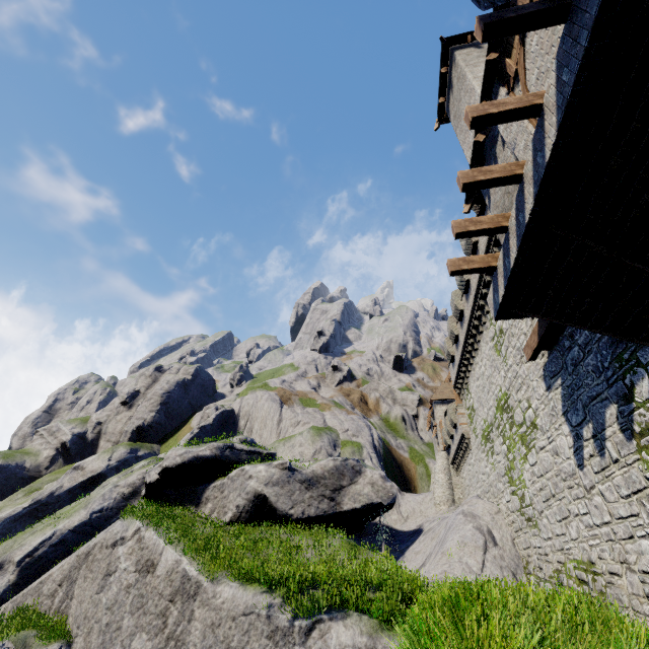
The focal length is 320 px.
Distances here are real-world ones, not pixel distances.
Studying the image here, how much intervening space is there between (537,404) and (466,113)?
1169cm

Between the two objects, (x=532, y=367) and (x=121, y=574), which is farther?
(x=121, y=574)

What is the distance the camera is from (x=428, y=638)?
5438 millimetres

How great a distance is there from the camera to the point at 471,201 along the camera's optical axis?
13.9 m

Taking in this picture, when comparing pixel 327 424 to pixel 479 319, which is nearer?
pixel 479 319

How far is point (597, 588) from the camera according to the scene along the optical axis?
32.4ft

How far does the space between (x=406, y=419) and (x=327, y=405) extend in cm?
1594

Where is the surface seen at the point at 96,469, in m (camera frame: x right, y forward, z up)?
(-32.82, 46.78, -20.83)

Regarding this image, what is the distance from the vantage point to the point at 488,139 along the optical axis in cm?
1224

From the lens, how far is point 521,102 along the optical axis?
6773mm

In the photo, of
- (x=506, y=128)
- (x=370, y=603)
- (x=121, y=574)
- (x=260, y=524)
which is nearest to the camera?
(x=506, y=128)

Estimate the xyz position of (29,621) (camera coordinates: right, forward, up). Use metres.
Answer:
(-16.67, 18.36, -16.78)

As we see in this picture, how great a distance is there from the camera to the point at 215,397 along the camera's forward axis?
74875 mm

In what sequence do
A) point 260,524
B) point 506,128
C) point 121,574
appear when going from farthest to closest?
point 260,524, point 121,574, point 506,128

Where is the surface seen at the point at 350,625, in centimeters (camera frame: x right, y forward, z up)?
(96, 1209, -1120)

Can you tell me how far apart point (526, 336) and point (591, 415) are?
15.6 ft

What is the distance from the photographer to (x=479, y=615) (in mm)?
6371

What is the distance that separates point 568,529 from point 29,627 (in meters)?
28.1

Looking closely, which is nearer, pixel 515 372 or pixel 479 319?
pixel 515 372

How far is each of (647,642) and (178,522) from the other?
2271 centimetres

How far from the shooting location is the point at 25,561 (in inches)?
1024

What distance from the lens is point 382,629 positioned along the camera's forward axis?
11.6 m

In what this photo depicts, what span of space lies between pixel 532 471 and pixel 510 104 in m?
14.7
